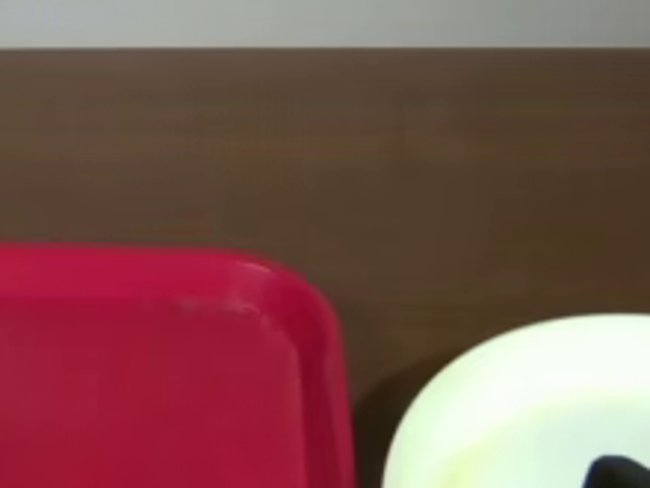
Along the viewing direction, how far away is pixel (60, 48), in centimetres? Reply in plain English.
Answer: In this image, the depth of pixel (60, 48) is roughly 60.9 centimetres.
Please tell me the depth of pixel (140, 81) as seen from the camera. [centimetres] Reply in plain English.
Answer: The camera sees pixel (140, 81) at a depth of 56.9 centimetres.
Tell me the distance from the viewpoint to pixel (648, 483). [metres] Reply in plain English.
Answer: From the lens, pixel (648, 483) is about 0.095 metres away.
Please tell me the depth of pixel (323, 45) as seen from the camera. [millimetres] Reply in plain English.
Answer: The distance from the camera to pixel (323, 45) is 621 millimetres.
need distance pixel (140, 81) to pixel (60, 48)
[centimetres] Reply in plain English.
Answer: Straight-line distance, pixel (140, 81) to pixel (60, 48): 7.9 centimetres.
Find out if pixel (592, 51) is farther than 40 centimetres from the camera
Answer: Yes
